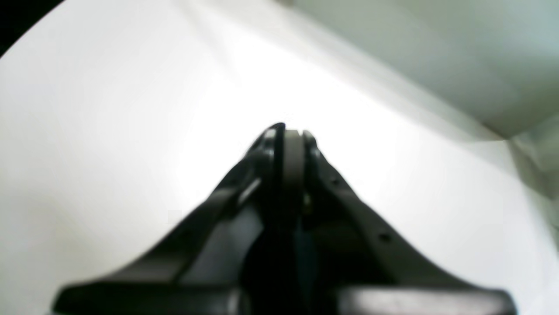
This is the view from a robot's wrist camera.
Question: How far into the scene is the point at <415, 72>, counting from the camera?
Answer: 532 mm.

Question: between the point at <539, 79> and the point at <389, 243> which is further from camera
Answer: The point at <539, 79>.

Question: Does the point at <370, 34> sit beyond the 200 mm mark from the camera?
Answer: Yes.

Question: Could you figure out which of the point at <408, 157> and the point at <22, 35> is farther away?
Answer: The point at <408, 157>.

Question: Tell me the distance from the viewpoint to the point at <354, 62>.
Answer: 499 mm.

